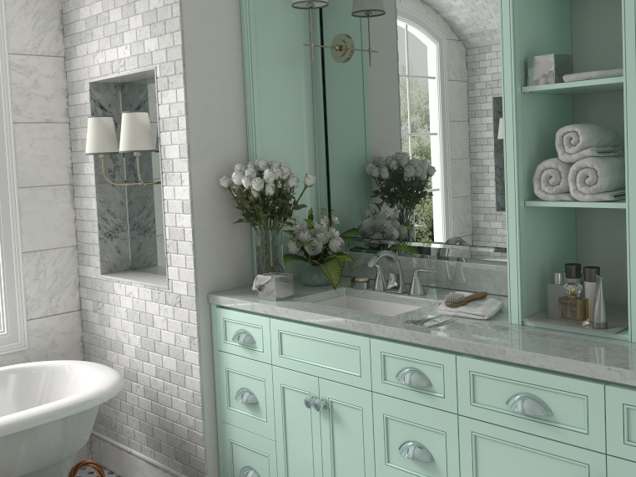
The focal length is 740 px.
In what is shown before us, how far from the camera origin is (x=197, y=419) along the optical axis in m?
3.69

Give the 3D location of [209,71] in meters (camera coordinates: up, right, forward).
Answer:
(0.81, -0.53, 3.57)

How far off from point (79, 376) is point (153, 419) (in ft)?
1.48

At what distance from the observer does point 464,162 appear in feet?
10.9

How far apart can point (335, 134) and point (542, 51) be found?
138cm

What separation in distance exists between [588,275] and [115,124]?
279 cm

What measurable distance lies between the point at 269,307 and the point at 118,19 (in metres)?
1.75

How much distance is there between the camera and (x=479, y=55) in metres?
3.20

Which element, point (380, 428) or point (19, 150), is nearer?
point (380, 428)

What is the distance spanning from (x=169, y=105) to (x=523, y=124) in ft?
5.73

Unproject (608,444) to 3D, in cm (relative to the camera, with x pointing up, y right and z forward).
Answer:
(-61, 86, 223)

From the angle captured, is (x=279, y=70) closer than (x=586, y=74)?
No

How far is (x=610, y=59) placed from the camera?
9.16ft

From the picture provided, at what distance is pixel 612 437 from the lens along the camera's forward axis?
2214 mm

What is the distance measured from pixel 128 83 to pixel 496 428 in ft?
9.21

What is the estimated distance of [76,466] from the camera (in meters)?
3.17

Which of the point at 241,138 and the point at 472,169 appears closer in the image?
the point at 472,169

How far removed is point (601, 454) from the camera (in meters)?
2.25

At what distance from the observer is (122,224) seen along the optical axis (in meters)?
4.32

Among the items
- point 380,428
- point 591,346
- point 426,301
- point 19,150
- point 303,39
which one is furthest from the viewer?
point 19,150

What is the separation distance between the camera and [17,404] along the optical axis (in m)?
3.90

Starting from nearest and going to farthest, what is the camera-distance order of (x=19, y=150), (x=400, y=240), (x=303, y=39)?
(x=400, y=240)
(x=303, y=39)
(x=19, y=150)

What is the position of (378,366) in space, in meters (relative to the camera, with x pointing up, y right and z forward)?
(-0.49, 0.23, 2.87)
